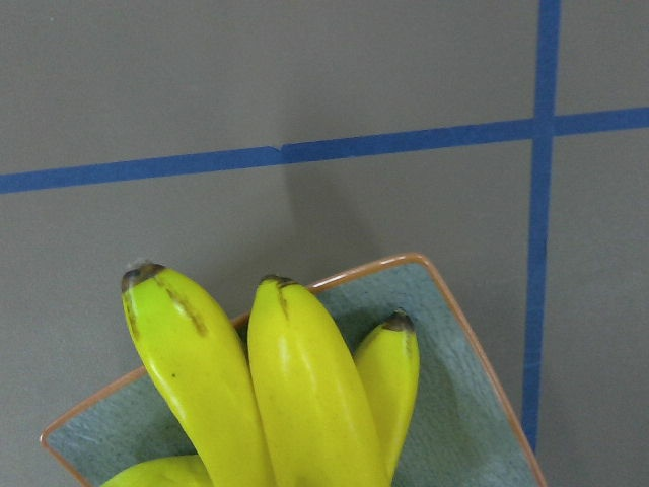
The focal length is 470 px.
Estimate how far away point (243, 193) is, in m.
0.255
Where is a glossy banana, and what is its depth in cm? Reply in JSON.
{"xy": [188, 344], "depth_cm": 18.0}
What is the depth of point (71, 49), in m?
0.234
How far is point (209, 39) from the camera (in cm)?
23.0
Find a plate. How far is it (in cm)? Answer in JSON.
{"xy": [464, 440], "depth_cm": 24.5}
